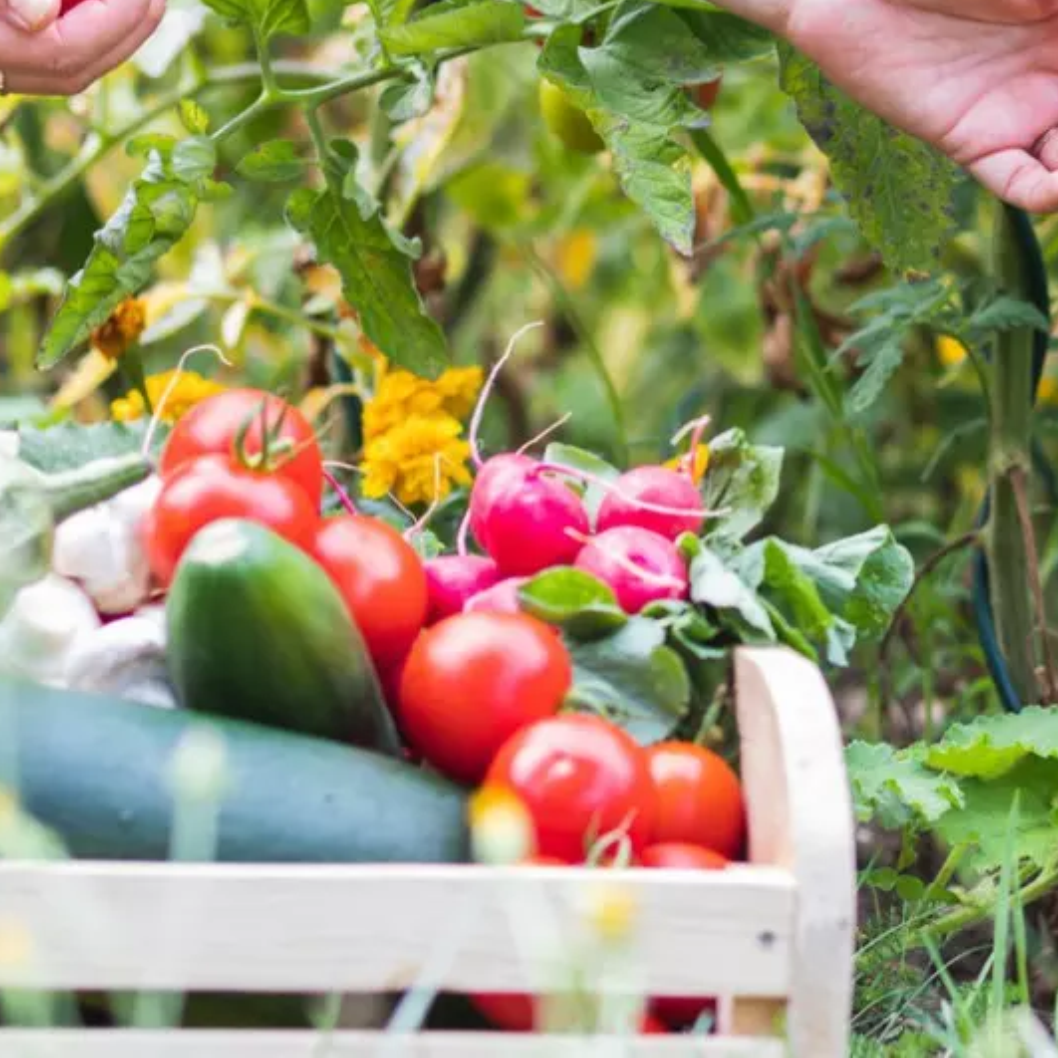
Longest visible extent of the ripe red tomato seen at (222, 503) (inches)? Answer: 2.0 inches
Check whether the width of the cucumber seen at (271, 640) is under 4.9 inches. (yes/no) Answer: yes
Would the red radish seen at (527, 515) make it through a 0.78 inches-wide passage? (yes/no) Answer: no
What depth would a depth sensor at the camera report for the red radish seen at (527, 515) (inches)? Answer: 38.4 inches
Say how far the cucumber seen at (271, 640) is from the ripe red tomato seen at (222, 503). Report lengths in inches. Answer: 2.5 inches
